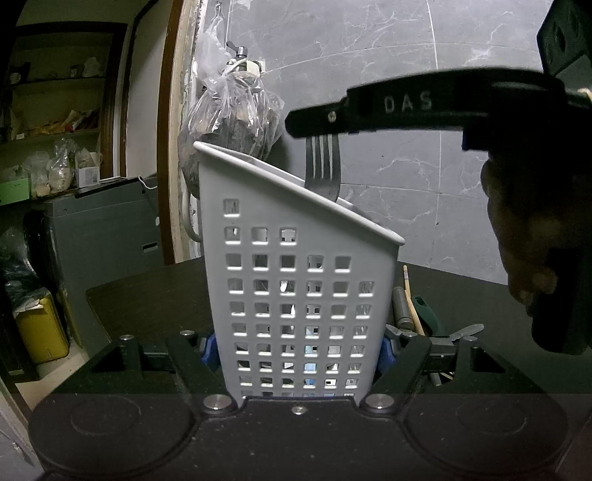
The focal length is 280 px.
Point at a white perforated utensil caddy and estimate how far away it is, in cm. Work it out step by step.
Location: (300, 273)
Edges: (206, 273), (394, 269)
Size in the image = sqrt((394 - 206)^2 + (273 - 269)^2) = 188 px
Real size: about 7.1 cm
Distance = focal length * real size / size in the image = 280 * 7.1 / 188 = 10.6 cm
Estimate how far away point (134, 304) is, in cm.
32.7
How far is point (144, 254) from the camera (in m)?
1.03
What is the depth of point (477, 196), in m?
0.41
